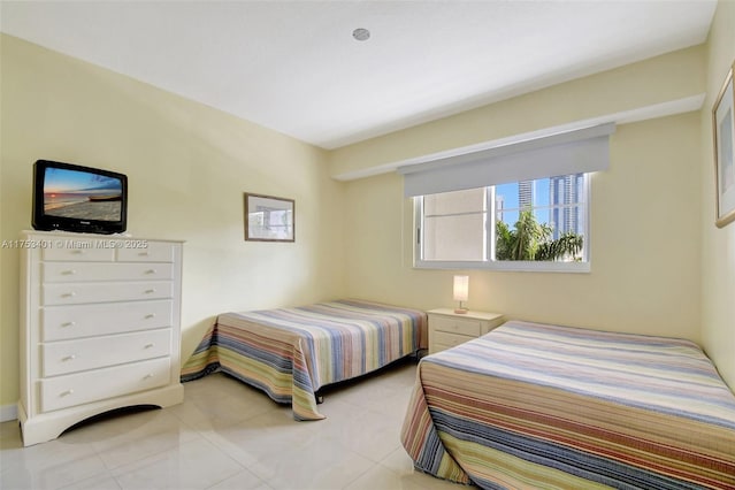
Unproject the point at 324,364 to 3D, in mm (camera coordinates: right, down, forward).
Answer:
(-329, 920, 2639)

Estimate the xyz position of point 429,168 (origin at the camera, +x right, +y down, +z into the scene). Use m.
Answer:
(0.68, -0.83, 3.73)

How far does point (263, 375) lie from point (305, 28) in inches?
98.7

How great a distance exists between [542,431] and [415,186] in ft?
9.32

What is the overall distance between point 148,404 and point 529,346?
8.82 feet

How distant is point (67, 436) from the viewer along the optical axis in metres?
2.10

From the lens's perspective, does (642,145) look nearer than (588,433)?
No

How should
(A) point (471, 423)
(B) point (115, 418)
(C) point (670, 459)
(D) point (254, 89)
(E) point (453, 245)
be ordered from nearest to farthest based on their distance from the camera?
1. (C) point (670, 459)
2. (A) point (471, 423)
3. (B) point (115, 418)
4. (D) point (254, 89)
5. (E) point (453, 245)

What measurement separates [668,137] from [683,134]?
8 centimetres

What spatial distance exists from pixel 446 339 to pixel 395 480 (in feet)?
5.29

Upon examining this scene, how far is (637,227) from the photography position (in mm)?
2608

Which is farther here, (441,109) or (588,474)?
(441,109)

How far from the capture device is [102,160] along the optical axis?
2.68m

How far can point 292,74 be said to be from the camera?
268 cm

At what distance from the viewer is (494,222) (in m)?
3.44

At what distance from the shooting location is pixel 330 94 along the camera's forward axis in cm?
301

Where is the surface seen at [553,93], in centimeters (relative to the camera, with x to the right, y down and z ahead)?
(150, -122, 275)

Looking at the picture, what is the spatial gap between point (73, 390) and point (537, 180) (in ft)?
12.6

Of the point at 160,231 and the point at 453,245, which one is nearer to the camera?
the point at 160,231

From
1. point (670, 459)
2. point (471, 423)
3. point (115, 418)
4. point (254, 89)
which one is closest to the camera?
point (670, 459)

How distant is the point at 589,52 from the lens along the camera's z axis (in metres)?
2.34

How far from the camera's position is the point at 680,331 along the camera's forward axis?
8.02ft

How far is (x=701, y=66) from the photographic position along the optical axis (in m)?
2.22
